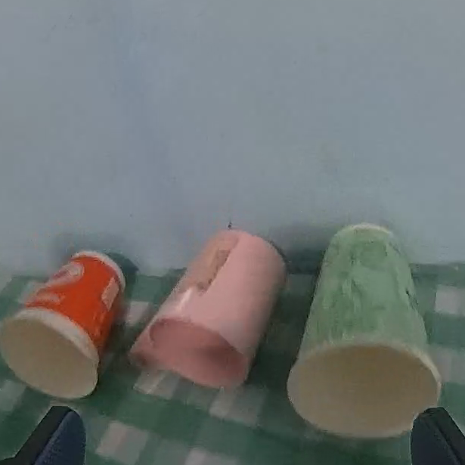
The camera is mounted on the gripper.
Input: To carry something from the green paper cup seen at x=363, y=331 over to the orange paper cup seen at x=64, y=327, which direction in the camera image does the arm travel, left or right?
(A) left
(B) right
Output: A
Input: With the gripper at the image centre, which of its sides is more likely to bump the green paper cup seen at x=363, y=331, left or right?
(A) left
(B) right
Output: B
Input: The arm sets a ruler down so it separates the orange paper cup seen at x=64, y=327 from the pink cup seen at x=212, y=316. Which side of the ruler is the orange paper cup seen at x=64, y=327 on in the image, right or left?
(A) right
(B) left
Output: B
